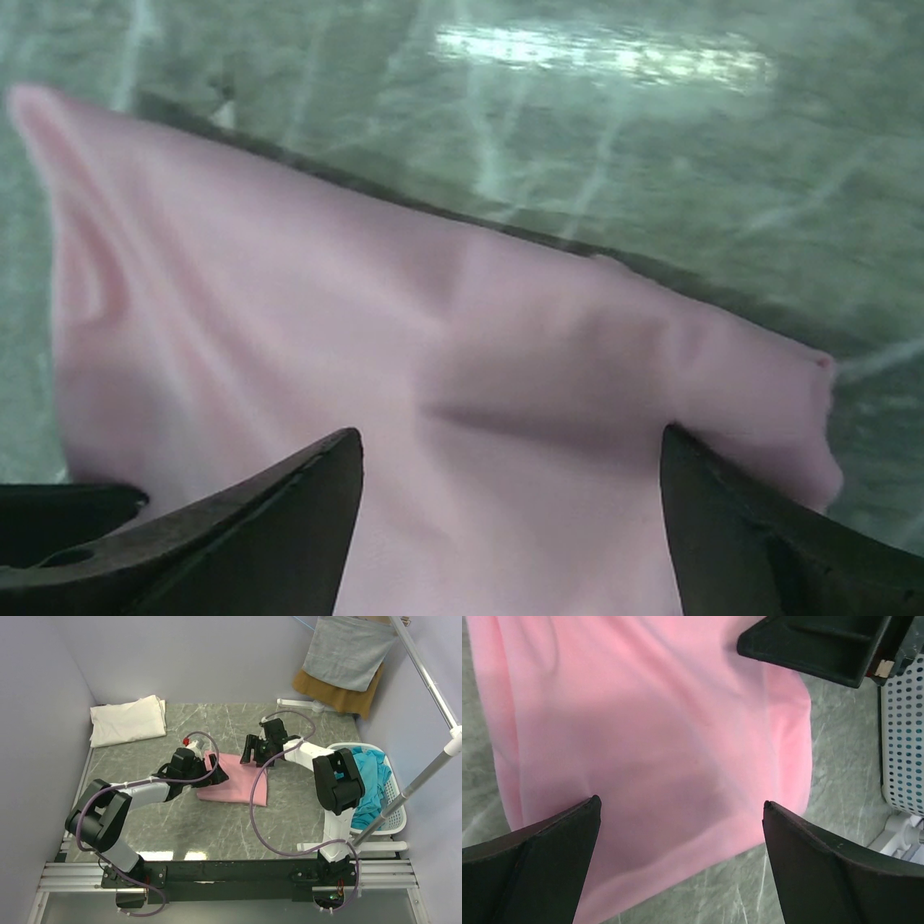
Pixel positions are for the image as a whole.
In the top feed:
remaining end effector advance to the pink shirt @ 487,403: 0.5 in
